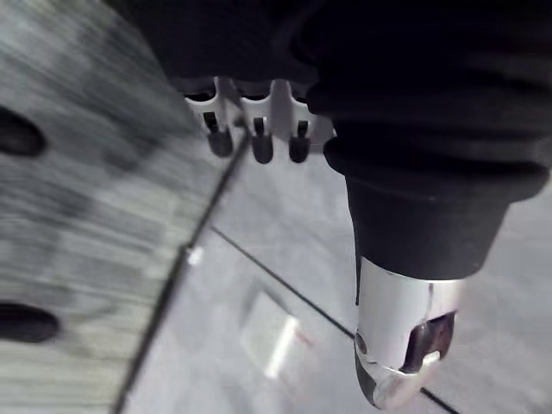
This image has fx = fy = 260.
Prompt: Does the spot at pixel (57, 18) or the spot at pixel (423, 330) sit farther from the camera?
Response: The spot at pixel (57, 18)

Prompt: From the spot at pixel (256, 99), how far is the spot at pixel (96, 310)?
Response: 26.2 inches

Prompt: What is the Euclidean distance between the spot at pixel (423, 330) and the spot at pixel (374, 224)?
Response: 1.7 inches

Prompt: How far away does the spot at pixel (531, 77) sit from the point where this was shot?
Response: 2.0 inches

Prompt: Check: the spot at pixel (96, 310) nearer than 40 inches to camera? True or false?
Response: True

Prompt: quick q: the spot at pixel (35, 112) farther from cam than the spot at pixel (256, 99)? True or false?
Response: True

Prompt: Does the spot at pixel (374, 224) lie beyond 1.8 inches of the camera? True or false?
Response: True

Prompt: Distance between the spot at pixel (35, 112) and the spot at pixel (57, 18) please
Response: 6.4 inches

